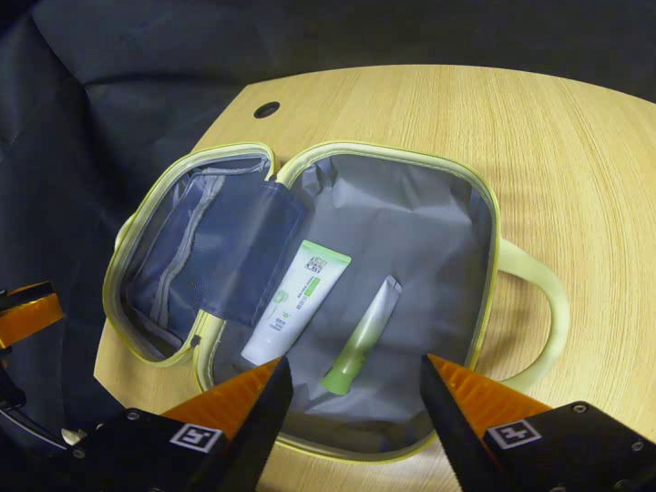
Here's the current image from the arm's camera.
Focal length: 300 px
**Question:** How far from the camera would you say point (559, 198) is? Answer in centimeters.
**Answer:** 25.6 cm

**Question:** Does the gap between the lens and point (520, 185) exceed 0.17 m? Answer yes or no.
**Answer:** yes

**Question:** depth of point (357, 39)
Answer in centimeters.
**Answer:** 39.3 cm

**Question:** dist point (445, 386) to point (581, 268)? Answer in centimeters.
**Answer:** 24.1 cm

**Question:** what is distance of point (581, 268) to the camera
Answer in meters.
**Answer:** 0.217 m

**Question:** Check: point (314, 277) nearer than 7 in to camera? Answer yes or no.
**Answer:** no

